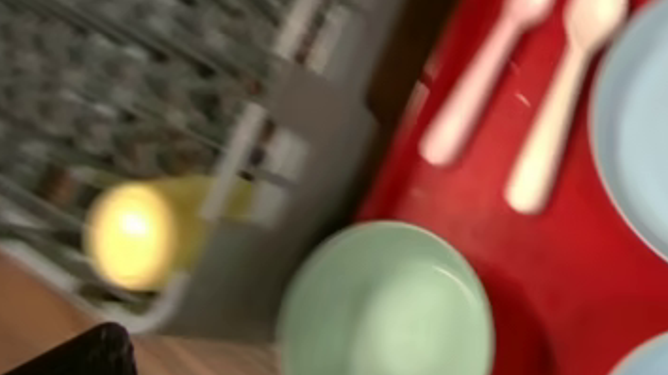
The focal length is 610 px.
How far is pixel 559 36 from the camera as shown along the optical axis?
36.0cm

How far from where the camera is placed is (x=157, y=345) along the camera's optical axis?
45.5 cm

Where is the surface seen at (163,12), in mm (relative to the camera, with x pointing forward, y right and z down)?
(517, -138, -145)

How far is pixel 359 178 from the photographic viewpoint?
413 mm

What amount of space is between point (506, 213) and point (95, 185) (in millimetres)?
320

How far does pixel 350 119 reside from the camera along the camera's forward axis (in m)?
0.39

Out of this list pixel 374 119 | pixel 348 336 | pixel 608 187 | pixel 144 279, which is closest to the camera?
pixel 608 187

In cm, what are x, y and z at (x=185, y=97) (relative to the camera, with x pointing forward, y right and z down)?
(48.6, -11.1, -7.1)

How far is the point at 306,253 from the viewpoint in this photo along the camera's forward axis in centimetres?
40.2

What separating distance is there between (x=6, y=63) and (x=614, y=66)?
1.716 ft

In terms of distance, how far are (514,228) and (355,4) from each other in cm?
16.5

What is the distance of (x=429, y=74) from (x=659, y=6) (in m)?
0.14

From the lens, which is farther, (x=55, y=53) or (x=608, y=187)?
(x=55, y=53)

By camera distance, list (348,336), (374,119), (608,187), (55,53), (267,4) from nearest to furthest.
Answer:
(608,187), (348,336), (374,119), (267,4), (55,53)

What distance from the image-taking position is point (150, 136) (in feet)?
1.63

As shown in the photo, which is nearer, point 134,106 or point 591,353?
point 591,353

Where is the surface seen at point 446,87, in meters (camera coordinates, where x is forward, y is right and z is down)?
(0.386, 0.073, -0.064)

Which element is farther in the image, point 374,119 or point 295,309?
point 374,119

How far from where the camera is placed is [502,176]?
0.36m

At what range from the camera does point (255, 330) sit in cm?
39.0

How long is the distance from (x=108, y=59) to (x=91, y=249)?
232 millimetres

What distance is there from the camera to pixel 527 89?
36.3 centimetres

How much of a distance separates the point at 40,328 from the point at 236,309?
0.22 m
